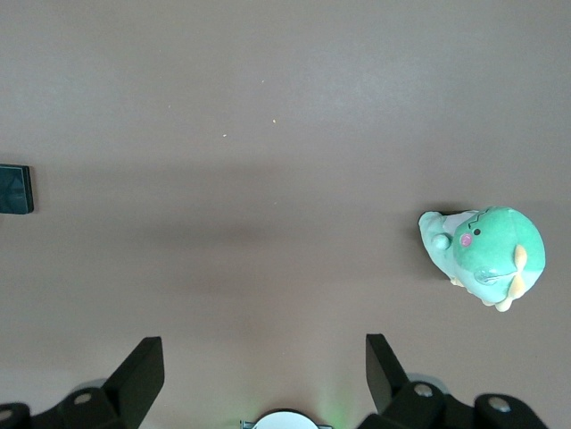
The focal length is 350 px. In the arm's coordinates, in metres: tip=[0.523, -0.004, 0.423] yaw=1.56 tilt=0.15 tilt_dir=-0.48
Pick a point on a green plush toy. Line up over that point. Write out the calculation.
Green plush toy: at (491, 250)
Going straight down, the gripper lands at: (295, 188)
Offset right in the image ~ 0.243 m
Offset up in the image ~ -0.048 m
Image right, in the arm's axes = (cos(yaw), sin(yaw)) = (cos(1.56), sin(1.56)) = (0.011, 1.000)
Image up, in the arm's axes = (-sin(yaw), cos(yaw)) = (-1.000, 0.011)
Move = offset right * image right + offset up * image up = 0.243 * (0.011, 1.000) + (-0.048) * (-1.000, 0.011) = (0.051, 0.242) m
Goal = tip + move = (0.523, -0.004) + (0.051, 0.242) = (0.574, 0.238) m
Length of the move = sqrt(0.051**2 + 0.242**2) = 0.247 m
Lined up before the move (within 0.02 m)? 0.247 >= 0.02, so no
